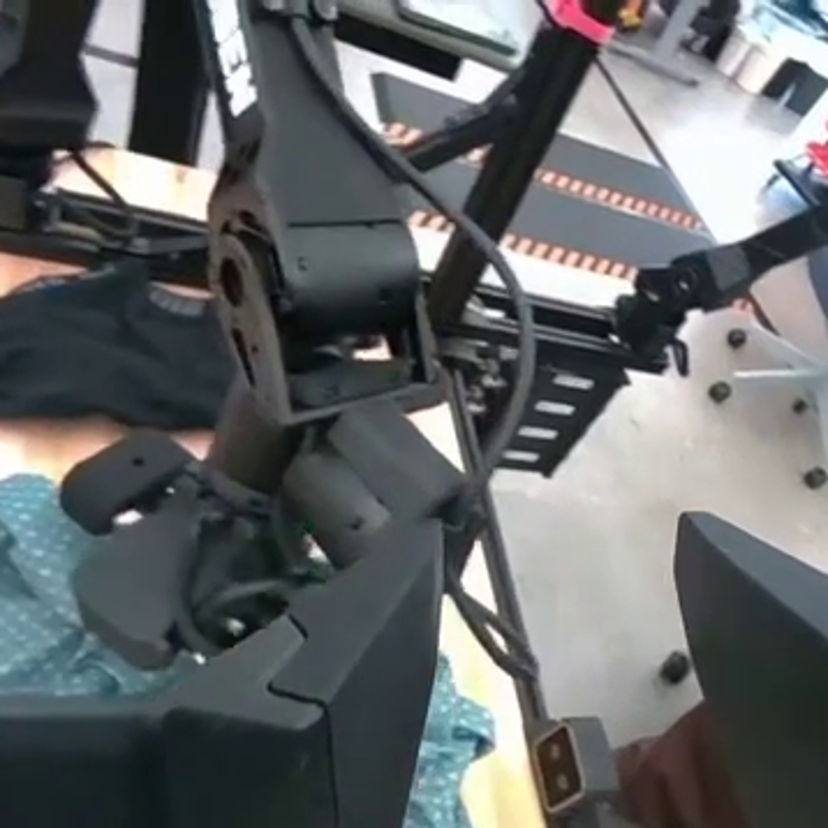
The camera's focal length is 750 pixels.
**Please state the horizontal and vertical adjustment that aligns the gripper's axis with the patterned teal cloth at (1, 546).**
28.9 cm left, then 15.1 cm down

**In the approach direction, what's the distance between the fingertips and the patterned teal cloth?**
26.9 cm

